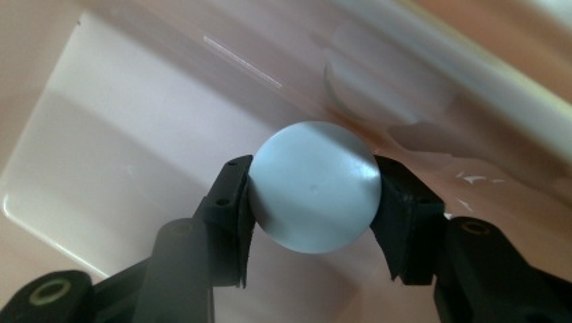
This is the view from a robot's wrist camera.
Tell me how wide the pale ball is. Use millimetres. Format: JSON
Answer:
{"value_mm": 39}
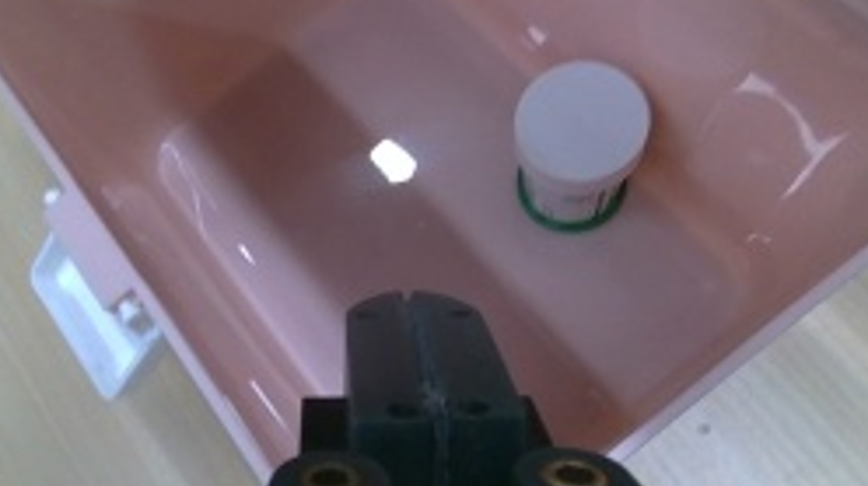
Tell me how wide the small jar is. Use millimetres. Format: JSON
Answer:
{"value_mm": 38}
